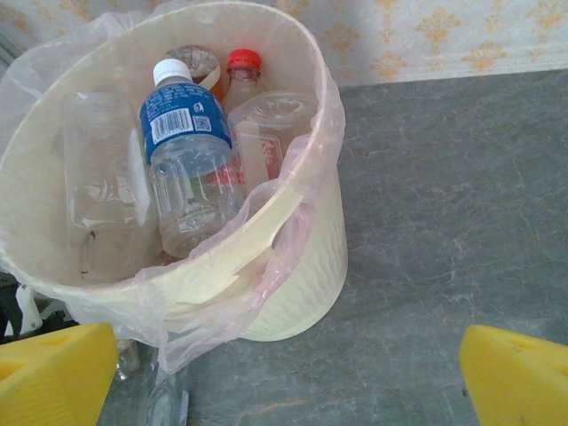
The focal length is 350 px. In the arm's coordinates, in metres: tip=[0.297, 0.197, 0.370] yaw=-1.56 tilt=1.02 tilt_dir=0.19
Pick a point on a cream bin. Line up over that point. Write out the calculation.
Cream bin: pixel (302, 284)
Where the gripper would land: (377, 397)
Offset right in the picture ≈ -0.042 m
Offset up in the picture ≈ 0.080 m
Picture right, in the arm's axes = (cos(yaw), sin(yaw)) = (cos(-1.56), sin(-1.56)) = (0.011, -1.000)
Picture up, in the arm's axes = (-sin(yaw), cos(yaw)) = (1.000, 0.011)
Move = offset right × picture right + offset up × picture up = -0.042 × (0.011, -1.000) + 0.080 × (1.000, 0.011) = (0.080, 0.043) m
Goal = tip + move = (0.297, 0.197) + (0.080, 0.043) = (0.377, 0.240) m
Distance to move = √(0.080² + 0.043²) = 0.091 m
Lined up to begin with (within 0.02 m)? 0.091 ≥ 0.02, so no
